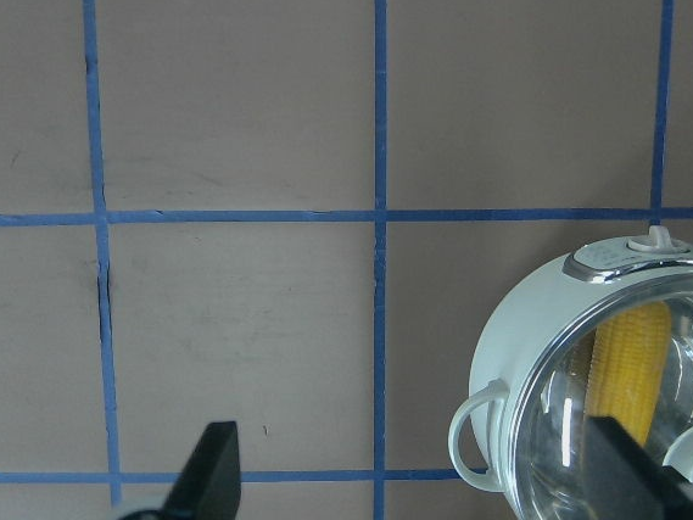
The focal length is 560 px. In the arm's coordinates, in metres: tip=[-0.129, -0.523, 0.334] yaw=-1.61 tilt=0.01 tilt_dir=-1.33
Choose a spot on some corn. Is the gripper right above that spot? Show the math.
Corn: pixel (631, 342)
Spot straight below the gripper: (373, 256)
Offset right in the image: about 0.184 m
Offset up in the image: about -0.052 m
Image right, in the arm's axes = (cos(yaw), sin(yaw)) = (cos(-1.61), sin(-1.61)) = (-0.039, -0.999)
Image up, in the arm's axes = (-sin(yaw), cos(yaw)) = (0.999, -0.039)
Move = offset right * image right + offset up * image up = 0.184 * (-0.039, -0.999) + (-0.052) * (0.999, -0.039) = (-0.059, -0.182) m
Goal = tip + move = (-0.129, -0.523) + (-0.059, -0.182) = (-0.188, -0.705) m
Length of the move = sqrt((-0.059)^2 + (-0.182)^2) = 0.191 m
Lined up (within 0.02 m)? 0.191 >= 0.02, so no
